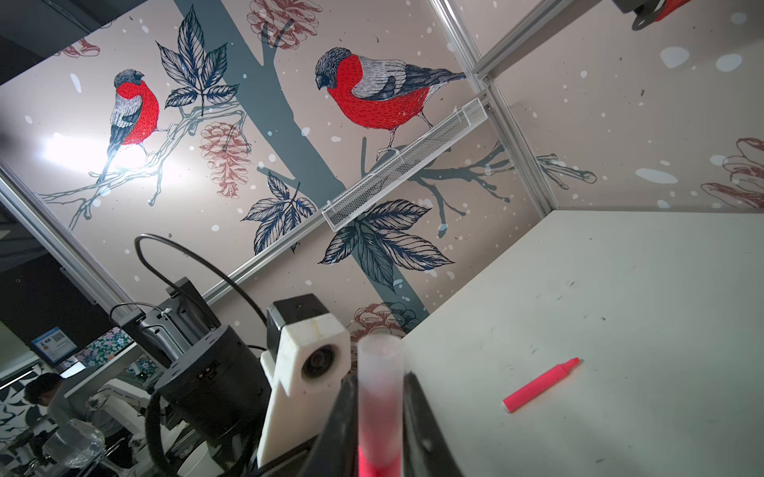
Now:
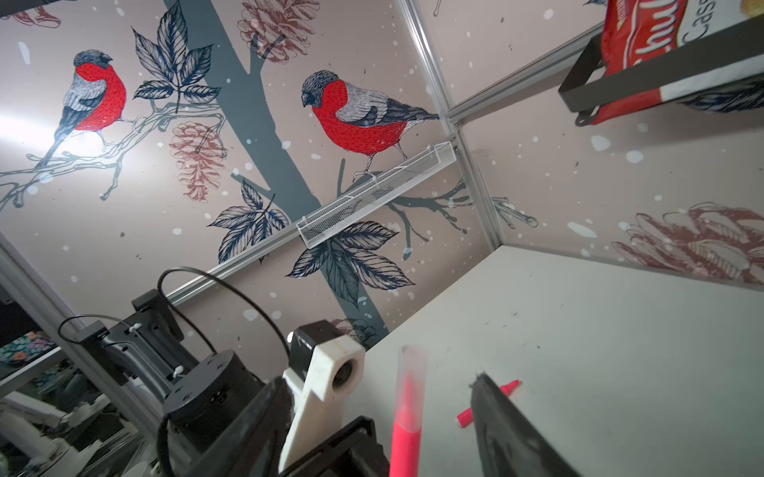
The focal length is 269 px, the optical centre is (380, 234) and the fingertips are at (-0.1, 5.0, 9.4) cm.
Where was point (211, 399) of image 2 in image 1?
[200, 375]
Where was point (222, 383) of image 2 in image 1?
[211, 359]
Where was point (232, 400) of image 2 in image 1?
[224, 377]
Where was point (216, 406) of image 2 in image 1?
[206, 383]
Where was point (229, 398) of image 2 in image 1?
[219, 374]
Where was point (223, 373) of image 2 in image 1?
[211, 348]
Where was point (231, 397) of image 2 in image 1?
[221, 374]
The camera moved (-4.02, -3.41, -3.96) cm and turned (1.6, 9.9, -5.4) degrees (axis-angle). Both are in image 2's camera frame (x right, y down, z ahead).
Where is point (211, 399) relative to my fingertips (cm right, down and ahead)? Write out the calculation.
Same point in image 1: (200, 375)
Lens distortion: small
With the camera's turn undone = (200, 375) rotated by (-1.6, -9.9, 5.4) degrees = (103, 385)
Shift in x = 103 - 211 = -108 px
Pixels from centre = 103 - 380 = -277 px
Depth = (focal length * move right - pixels from centre * move ahead) / shift = (269 * (-4.02) - (-277) * (-3.96)) / (-108) = (-1081.38 - 1096.92) / (-108) = -2178.3 / (-108) = 20.2 cm
Right of the camera: about -12.8 cm
Down from the camera: about 11.7 cm
Offset = (right, down, depth) - fingertips = (-12.8, 11.7, 20.2) - (-0.1, 5.0, 9.4) = (-12.7, 6.7, 10.8) cm
Between the fingers? no
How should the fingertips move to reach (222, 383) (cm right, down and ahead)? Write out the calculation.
Same point in image 1: (211, 359)
Lens distortion: small
With the camera's turn undone = (211, 359) rotated by (-1.6, -9.9, 5.4) degrees = (120, 366)
Shift in x = 120 - 222 = -102 px
Pixels from centre = 120 - 380 = -260 px
Depth = (focal length * move right - pixels from centre * move ahead) / shift = (269 * (-4.02) - (-260) * (-3.96)) / (-102) = (-1081.38 - 1029.6) / (-102) = -2110.98 / (-102) = 20.7 cm
Right of the camera: about -12.3 cm
Down from the camera: about 10.8 cm
Offset = (right, down, depth) - fingertips = (-12.3, 10.8, 20.7) - (-0.1, 5.0, 9.4) = (-12.2, 5.8, 11.3) cm
Between the fingers? no
